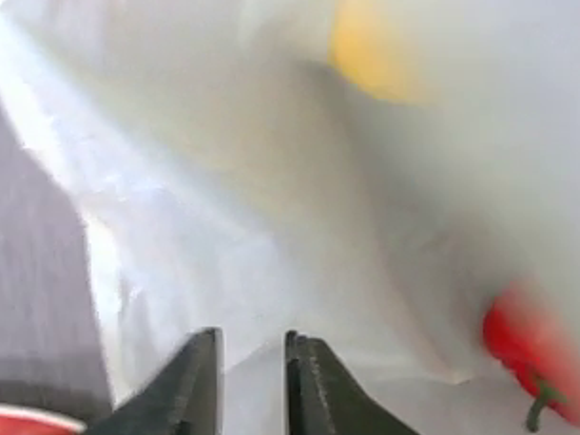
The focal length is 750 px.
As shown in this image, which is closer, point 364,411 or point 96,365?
point 364,411

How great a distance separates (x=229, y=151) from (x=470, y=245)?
0.359ft

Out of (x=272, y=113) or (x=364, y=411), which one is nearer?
(x=364, y=411)

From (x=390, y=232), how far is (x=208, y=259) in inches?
3.17

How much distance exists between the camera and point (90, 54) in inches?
11.29

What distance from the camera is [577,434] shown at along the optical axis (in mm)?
305

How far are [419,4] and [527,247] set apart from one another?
10.9 cm

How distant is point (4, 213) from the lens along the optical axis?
318 millimetres

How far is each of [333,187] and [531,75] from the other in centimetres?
9.0

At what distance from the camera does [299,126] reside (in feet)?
0.995

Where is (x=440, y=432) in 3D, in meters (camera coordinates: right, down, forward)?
(0.060, 0.087, 0.297)

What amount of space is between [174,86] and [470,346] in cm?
16.2

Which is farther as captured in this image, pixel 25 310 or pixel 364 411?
pixel 25 310

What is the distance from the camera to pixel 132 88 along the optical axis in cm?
28.8

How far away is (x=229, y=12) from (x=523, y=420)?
204 millimetres

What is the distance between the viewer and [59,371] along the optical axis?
32.7cm

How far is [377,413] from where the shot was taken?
100 millimetres

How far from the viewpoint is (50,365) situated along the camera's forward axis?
0.327 metres

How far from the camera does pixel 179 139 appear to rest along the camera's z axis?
0.285m

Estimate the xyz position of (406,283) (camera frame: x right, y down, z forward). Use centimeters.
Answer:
(4.8, 2.8, 31.0)

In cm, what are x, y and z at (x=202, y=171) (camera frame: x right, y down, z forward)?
(-3.3, -1.7, 28.2)
